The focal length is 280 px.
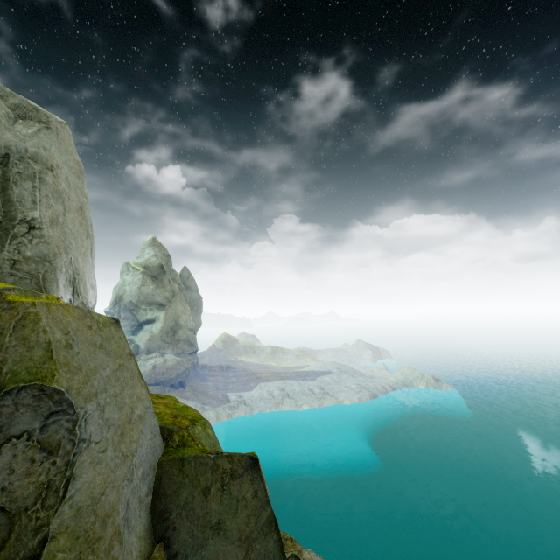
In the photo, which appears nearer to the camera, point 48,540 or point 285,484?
point 48,540

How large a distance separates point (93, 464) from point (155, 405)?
5.04 meters

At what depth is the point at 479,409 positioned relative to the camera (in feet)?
240

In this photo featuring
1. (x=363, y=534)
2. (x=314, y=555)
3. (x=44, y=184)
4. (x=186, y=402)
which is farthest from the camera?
(x=186, y=402)

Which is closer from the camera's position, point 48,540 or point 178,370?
point 48,540

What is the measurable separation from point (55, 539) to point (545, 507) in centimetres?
5433

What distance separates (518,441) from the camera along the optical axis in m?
54.6

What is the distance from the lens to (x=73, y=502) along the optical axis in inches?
222

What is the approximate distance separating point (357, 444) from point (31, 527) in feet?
131

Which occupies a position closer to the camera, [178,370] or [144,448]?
[144,448]

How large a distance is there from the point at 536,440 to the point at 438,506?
34.8 meters

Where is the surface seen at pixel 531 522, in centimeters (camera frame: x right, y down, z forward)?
(3001, 2897, 3341)

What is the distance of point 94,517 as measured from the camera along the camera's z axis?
5.81 metres

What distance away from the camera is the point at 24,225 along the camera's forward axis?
30.3ft

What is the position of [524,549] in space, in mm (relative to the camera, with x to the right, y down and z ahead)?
(26039, 28648, 29812)

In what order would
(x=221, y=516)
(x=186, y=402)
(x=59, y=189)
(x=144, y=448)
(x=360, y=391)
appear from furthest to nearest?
(x=360, y=391) > (x=186, y=402) > (x=59, y=189) > (x=221, y=516) > (x=144, y=448)

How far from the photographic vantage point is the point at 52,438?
5.91 meters

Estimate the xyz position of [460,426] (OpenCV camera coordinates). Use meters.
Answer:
(33.07, 26.83, 51.25)

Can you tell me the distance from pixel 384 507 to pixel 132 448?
1504 inches

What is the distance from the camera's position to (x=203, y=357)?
240 feet

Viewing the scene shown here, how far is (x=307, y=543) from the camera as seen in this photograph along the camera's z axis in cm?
3073

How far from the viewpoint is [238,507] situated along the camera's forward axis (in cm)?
871

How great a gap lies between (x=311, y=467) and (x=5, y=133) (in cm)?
4066
